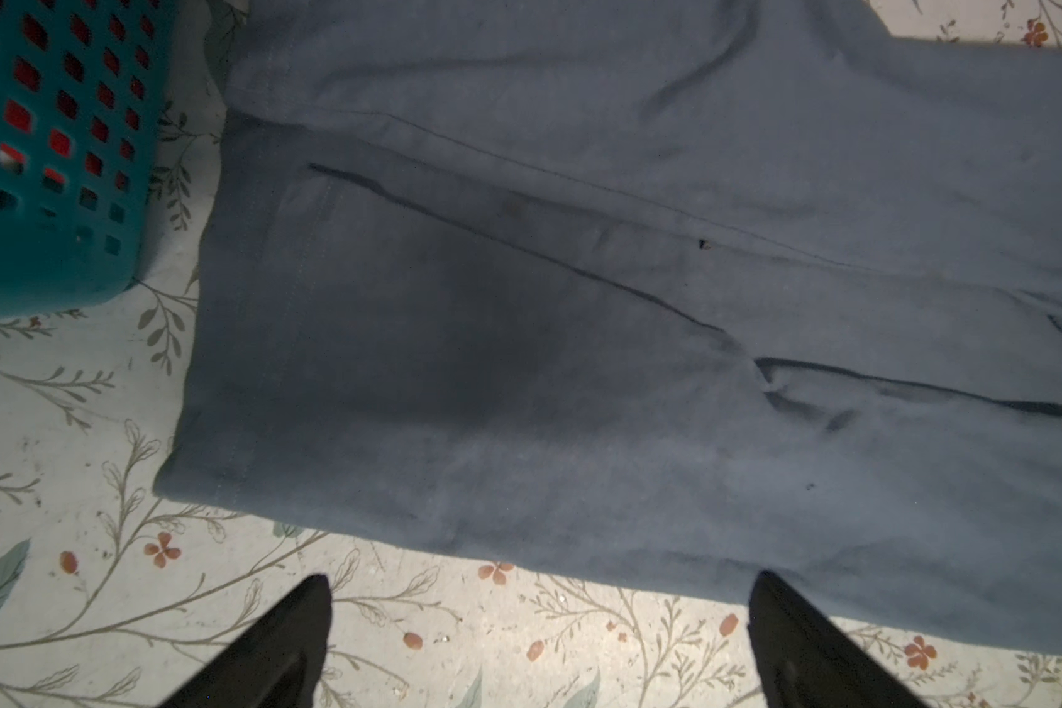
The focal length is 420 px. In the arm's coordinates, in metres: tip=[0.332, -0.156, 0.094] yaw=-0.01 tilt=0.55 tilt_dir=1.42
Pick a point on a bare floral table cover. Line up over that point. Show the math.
Bare floral table cover: pixel (99, 585)
Going straight down, the gripper lands at: (516, 506)
Gap right in the image ≈ -0.160 m
Gap up in the image ≈ -0.025 m
Image right, in the arm's axes = (cos(yaw), sin(yaw)) = (cos(-0.01), sin(-0.01)) = (1.000, -0.010)
Image up, in the arm's axes = (-sin(yaw), cos(yaw)) = (0.010, 1.000)
Move = gap right · image right + gap up · image up = -0.160 · (1.000, -0.010) + (-0.025) · (0.010, 1.000) = (-0.160, -0.023) m
Goal = tip + move = (0.332, -0.156) + (-0.160, -0.023) = (0.172, -0.179) m
Distance to move = √((-0.160)² + (-0.023)²) = 0.162 m
Lined up to begin with (within 0.02 m)? 0.162 ≥ 0.02, so no
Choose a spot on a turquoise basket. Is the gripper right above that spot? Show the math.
Turquoise basket: pixel (49, 53)
Going straight down, the gripper lands at: (516, 506)
Gap right in the image ≈ -0.129 m
Gap up in the image ≈ 0.129 m
Image right, in the arm's axes = (cos(yaw), sin(yaw)) = (cos(-0.01), sin(-0.01)) = (1.000, -0.010)
Image up, in the arm's axes = (-sin(yaw), cos(yaw)) = (0.010, 1.000)
Move = gap right · image right + gap up · image up = -0.129 · (1.000, -0.010) + 0.129 · (0.010, 1.000) = (-0.128, 0.130) m
Goal = tip + move = (0.332, -0.156) + (-0.128, 0.130) = (0.204, -0.026) m
Distance to move = √((-0.128)² + 0.130²) = 0.182 m
Lined up (within 0.02 m)? 0.182 ≥ 0.02, so no
